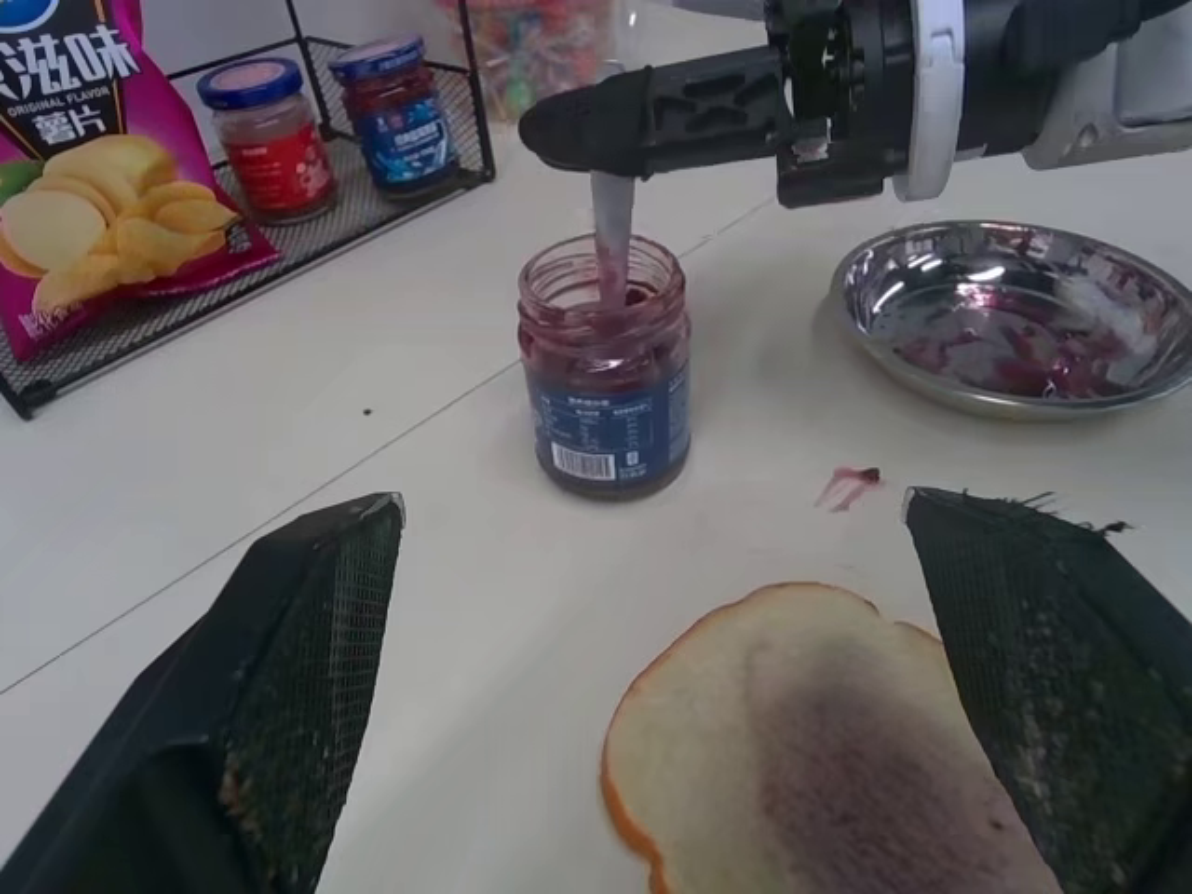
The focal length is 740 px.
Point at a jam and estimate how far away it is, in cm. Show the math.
Pixel: (608, 325)
Edges: (524, 366), (688, 366)
Size in pixels = 688 - 524 = 164 px
Actual size ≈ 5.4 cm
Depth = focal length × actual size / size in pixels = 740 × 5.4 / 164 = 24.4 cm
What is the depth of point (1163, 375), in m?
0.273
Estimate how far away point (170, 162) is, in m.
0.363
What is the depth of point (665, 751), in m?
0.190
